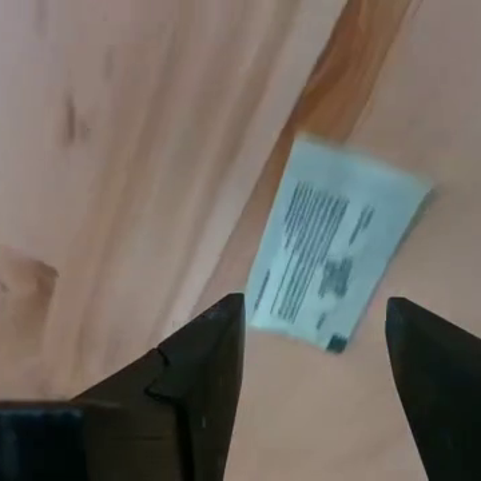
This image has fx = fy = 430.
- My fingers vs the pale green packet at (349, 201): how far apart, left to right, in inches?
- 0.4 inches right to line up with the pale green packet.
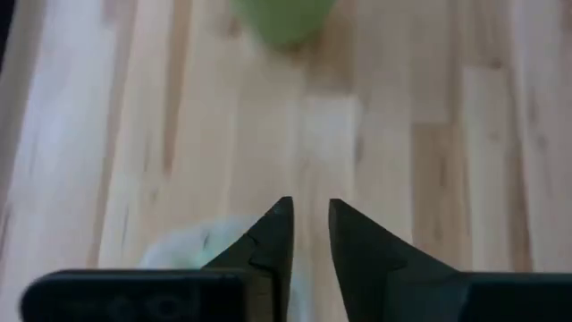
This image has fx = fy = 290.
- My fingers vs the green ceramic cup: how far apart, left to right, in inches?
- 0.6 inches left to line up with the green ceramic cup.
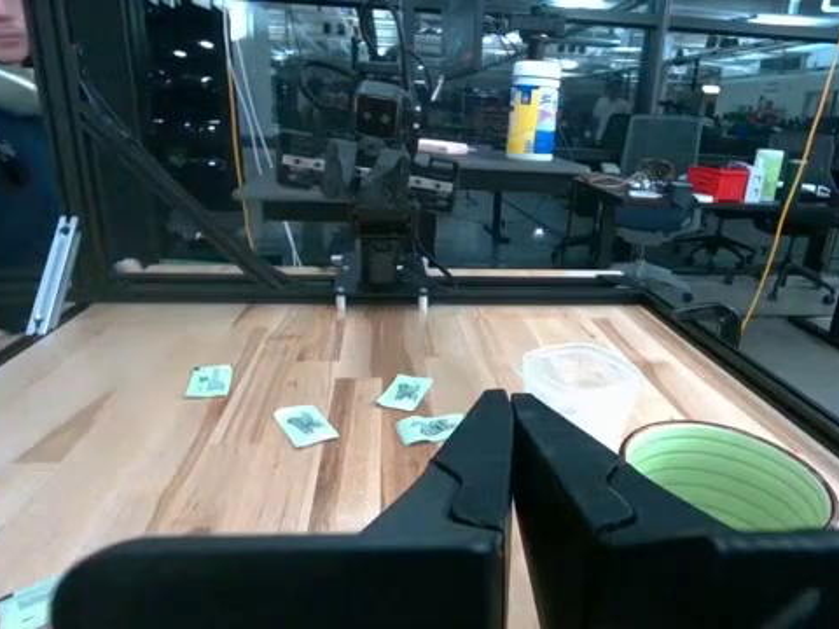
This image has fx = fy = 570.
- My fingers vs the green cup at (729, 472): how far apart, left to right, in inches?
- 4.6 inches right to line up with the green cup at (729, 472).
